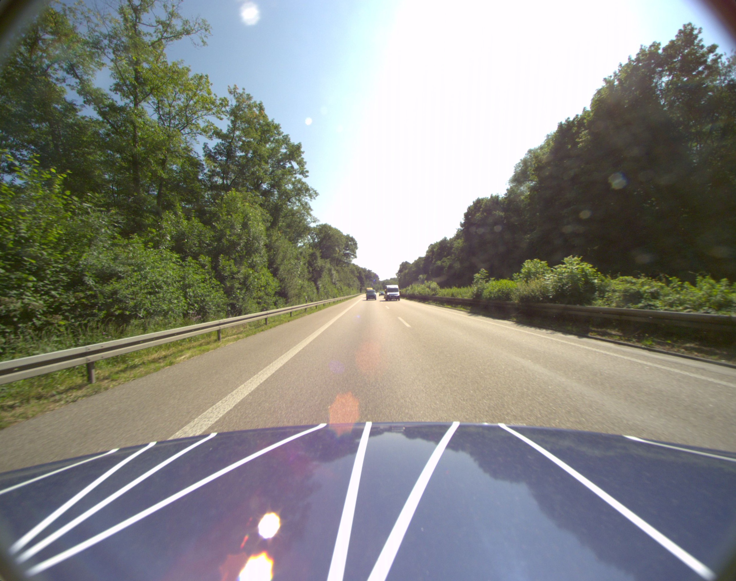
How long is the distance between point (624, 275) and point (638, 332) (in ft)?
77.2

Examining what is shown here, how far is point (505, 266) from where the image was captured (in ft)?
152

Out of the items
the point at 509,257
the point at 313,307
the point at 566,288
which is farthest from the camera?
the point at 509,257

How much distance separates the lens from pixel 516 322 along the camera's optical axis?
11.3 metres

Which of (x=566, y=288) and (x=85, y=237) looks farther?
(x=566, y=288)

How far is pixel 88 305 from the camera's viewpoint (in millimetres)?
7098

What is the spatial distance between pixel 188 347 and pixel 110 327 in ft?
6.83

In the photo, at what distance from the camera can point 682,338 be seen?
19.0ft

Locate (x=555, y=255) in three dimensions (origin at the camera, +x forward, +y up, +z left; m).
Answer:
(34.31, 5.00, -24.68)

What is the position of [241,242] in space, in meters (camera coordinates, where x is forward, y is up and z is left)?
(15.03, 2.96, 7.42)

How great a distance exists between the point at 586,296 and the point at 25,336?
15829mm

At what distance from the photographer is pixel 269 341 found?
9.16m

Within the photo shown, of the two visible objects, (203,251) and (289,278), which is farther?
(289,278)

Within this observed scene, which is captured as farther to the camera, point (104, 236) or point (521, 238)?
point (521, 238)

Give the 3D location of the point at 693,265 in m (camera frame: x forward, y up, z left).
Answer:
(18.39, 2.02, -23.06)

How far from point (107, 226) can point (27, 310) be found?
3165mm

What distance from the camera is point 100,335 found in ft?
23.8

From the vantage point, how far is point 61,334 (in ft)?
20.7

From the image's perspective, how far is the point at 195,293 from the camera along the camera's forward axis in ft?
35.7

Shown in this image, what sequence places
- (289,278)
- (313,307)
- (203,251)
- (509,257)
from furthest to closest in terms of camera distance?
(509,257) > (313,307) > (289,278) > (203,251)

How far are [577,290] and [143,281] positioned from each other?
48.5 ft

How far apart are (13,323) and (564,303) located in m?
15.3

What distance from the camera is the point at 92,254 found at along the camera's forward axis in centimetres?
765
